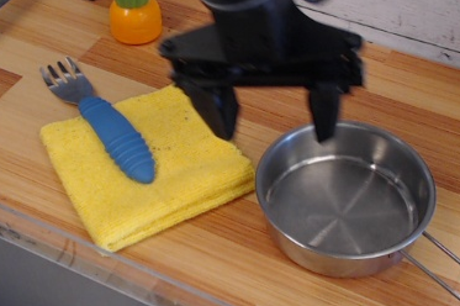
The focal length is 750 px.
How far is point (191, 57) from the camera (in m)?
0.373
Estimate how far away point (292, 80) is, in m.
0.380
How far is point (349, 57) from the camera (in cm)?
36.3
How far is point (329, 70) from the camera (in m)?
0.368
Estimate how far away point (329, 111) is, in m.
0.380
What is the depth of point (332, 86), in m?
0.365
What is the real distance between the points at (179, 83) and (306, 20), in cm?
7.6
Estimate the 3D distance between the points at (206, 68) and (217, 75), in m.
0.008
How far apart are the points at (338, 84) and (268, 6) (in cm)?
6.0
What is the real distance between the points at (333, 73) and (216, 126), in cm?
7.7
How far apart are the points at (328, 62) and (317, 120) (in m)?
0.035
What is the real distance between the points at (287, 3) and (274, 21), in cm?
3.2
